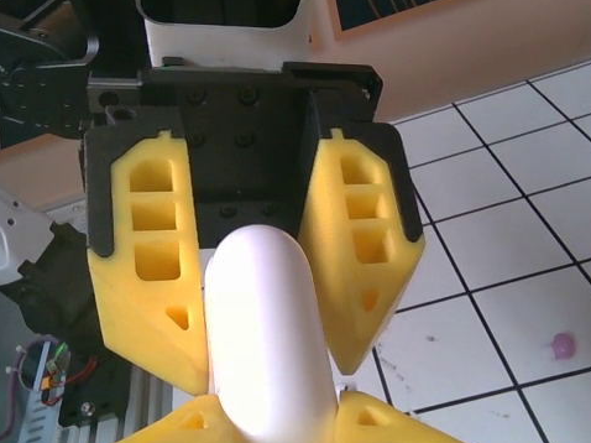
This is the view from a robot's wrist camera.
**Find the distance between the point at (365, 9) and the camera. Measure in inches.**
Roughly 26 in.

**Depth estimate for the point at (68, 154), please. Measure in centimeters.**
Roughly 72 cm.

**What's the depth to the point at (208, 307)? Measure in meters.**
Roughly 0.10 m.

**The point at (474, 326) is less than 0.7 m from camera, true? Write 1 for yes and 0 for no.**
1

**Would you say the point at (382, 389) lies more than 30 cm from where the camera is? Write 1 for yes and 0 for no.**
1

